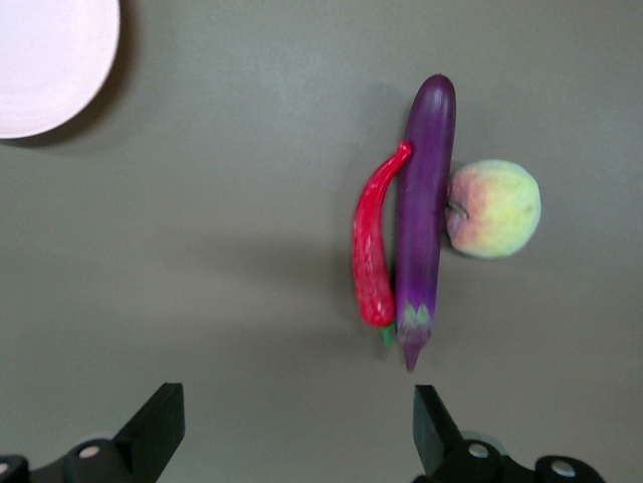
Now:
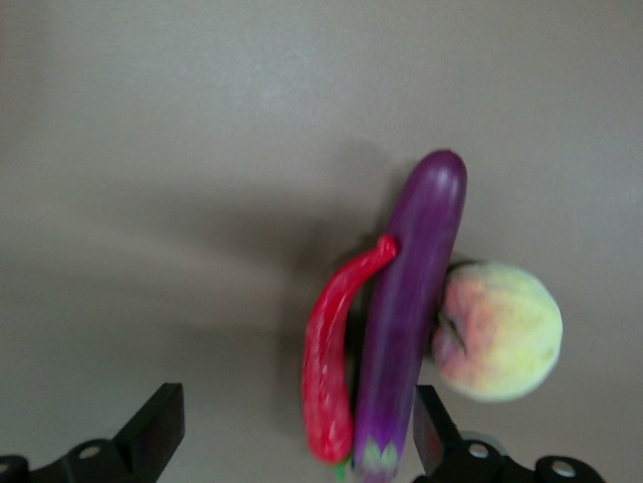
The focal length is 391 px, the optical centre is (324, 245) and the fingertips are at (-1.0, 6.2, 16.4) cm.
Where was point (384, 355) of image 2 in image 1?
[411, 232]
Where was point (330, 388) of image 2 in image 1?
[373, 263]
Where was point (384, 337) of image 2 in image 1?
[410, 218]
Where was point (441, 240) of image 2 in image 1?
[443, 139]
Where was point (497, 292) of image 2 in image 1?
[486, 171]
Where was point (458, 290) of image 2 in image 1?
[460, 177]
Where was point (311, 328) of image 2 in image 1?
[356, 221]
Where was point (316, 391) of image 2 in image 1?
[364, 267]
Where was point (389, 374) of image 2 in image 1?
[416, 248]
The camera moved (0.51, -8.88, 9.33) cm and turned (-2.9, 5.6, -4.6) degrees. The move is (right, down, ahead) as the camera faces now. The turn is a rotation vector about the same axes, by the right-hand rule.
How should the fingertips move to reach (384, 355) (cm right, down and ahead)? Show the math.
In image 1: (411, 232)
Lens distortion: small
Corrected for the turn = (411, 232) rotated by (2.9, -5.6, 4.6) degrees = (373, 218)
Shift in y = 218 - 355 = -137 px
Pixels from centre = 218 - 245 = -27 px
Depth = (focal length * move down - pixels from centre * move ahead) / shift = (391 * (-8.88) - (-27) * 9.33) / (-137) = (-3472.08 - (-251.91)) / (-137) = -3220.17 / (-137) = 23.5 cm
Right of the camera = (x - centre x) * depth / focal length = (384 - 324) * 23.5 / 391 = 3.6 cm
Down from the camera = (y - centre y) * depth / focal length = (355 - 245) * 23.5 / 391 = 6.6 cm
From the fingertips = (right, down, depth) - fingertips = (3.6, 6.6, 23.5) - (-1.0, 6.2, 16.4) = (4.6, 0.4, 7.1) cm
Is that point where the fingertips would close? no
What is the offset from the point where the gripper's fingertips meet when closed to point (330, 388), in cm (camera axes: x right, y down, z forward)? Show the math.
In image 1: (373, 263)
Lens distortion: small
Corrected for the turn = (373, 263) rotated by (2.9, -5.6, 4.6) degrees = (334, 245)
Shift in y = 245 - 388 = -143 px
Pixels from centre = 245 - 245 = 0 px
Depth = (focal length * move down - pixels from centre * move ahead) / shift = (391 * (-8.88) - 0 * 9.33) / (-143) = (-3472.08 - 0) / (-143) = -3472.08 / (-143) = 24.3 cm
Right of the camera = (x - centre x) * depth / focal length = (330 - 324) * 24.3 / 391 = 0.4 cm
Down from the camera = (y - centre y) * depth / focal length = (388 - 245) * 24.3 / 391 = 8.9 cm
From the fingertips = (right, down, depth) - fingertips = (0.4, 8.9, 24.3) - (-1.0, 6.2, 16.4) = (1.4, 2.7, 7.9) cm
Is that point where the fingertips would close? no
